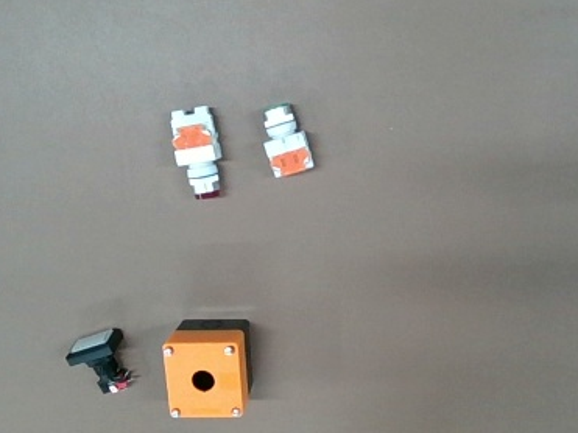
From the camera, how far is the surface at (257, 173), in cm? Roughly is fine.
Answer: 59
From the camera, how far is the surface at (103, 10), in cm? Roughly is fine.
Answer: 58
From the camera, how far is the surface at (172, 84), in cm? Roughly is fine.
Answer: 58
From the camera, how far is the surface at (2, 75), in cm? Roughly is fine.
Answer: 60
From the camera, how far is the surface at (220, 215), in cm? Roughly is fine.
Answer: 60
